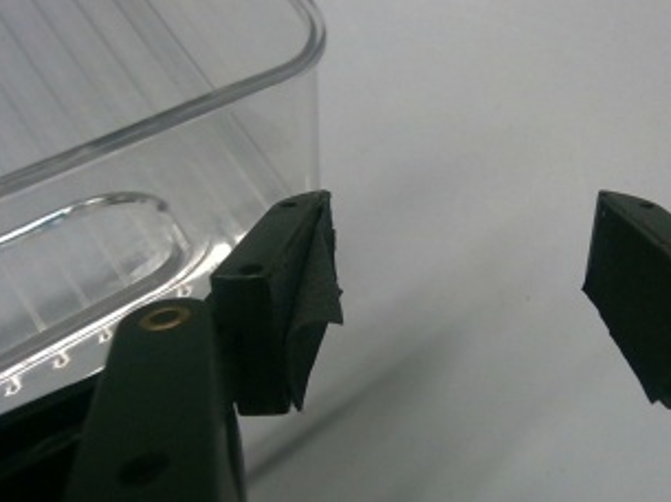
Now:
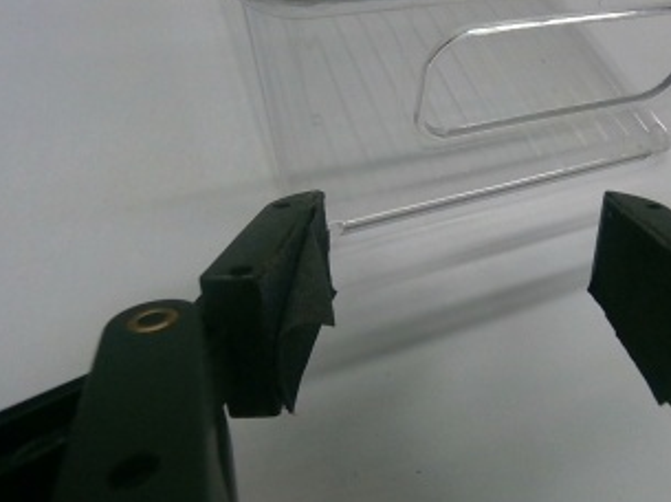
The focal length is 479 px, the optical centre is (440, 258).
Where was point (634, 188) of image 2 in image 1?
hidden
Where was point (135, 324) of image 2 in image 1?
on the gripper
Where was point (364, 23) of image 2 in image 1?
out of view
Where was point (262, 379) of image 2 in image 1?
on the gripper
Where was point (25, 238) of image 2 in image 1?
out of view
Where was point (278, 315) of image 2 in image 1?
on the gripper
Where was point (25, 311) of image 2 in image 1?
out of view
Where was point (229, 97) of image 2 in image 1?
out of view
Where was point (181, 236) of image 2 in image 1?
out of view
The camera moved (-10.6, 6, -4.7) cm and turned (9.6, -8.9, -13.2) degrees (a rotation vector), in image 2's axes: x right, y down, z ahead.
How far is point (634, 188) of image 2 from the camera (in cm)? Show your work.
Match in image 1: hidden, so can't triangulate
Estimated depth ≈ 18.5 cm
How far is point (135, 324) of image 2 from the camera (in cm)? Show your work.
Match in image 1: it moves with the camera, so can't triangulate
Estimated depth ≈ 7.0 cm
